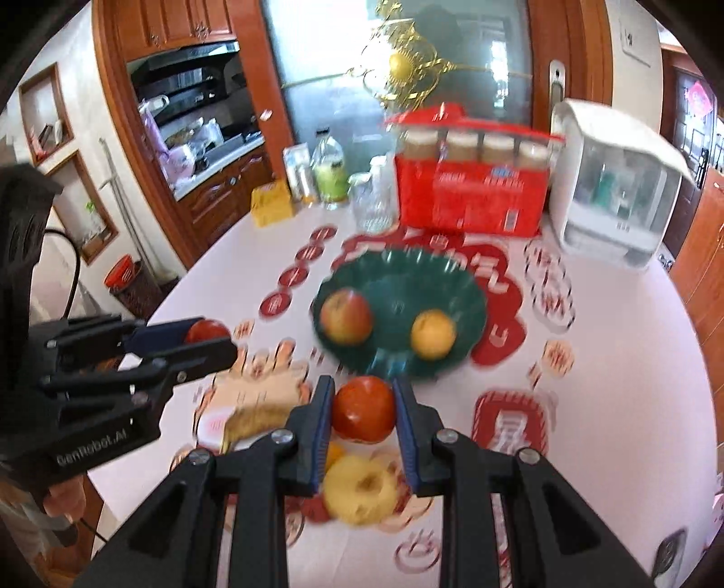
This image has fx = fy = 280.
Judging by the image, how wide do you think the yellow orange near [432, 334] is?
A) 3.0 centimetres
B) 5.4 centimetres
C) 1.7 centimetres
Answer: B
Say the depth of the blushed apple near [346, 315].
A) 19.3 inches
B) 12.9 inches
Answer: B
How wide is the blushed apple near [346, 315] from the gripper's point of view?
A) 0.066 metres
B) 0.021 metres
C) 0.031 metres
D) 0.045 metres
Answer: A
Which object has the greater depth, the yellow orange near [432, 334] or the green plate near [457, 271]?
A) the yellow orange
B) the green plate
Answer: B
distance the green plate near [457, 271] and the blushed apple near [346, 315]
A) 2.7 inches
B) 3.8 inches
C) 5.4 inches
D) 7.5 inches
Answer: D
